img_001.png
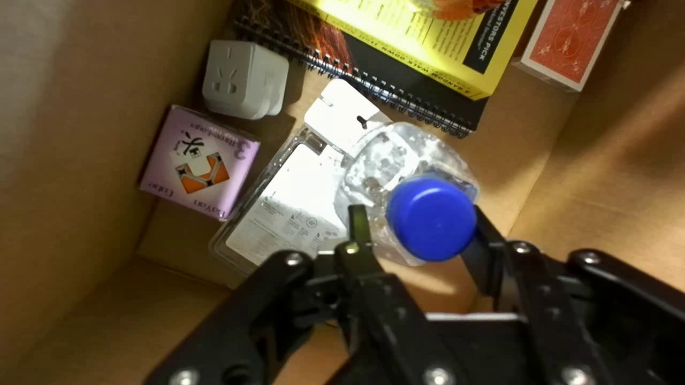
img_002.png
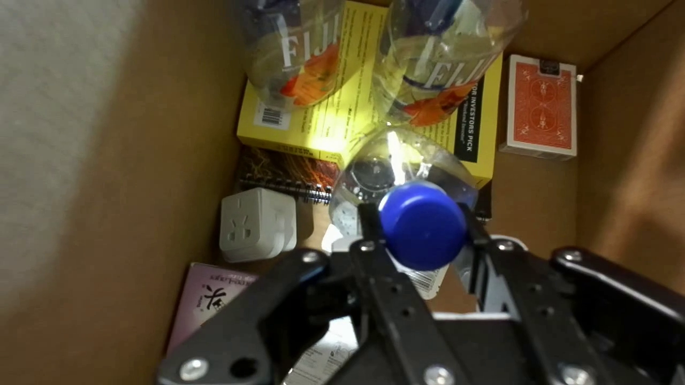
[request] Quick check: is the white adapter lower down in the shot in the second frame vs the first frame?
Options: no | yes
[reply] yes
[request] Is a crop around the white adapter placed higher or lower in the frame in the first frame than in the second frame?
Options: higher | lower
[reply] higher
